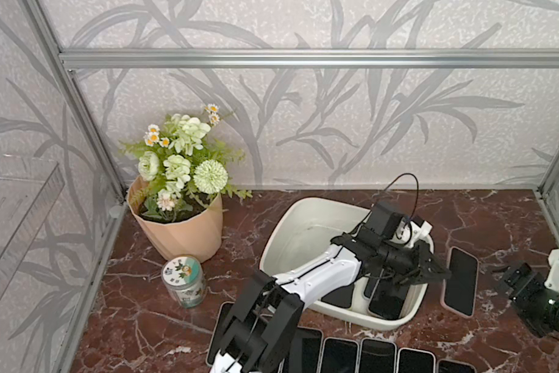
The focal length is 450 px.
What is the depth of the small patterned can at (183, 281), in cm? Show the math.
Endpoints: (183, 256), (183, 306)
Physical size: about 10.8 cm
Size in the image = 306 - 256 = 50 px
Distance = focal length * physical size / size in the image = 450 * 10.8 / 50 = 97.2 cm
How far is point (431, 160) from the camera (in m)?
1.213
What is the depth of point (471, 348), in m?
0.937
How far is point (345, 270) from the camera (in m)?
0.762
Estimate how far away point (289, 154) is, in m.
1.187
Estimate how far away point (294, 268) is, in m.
0.706
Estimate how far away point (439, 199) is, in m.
1.214
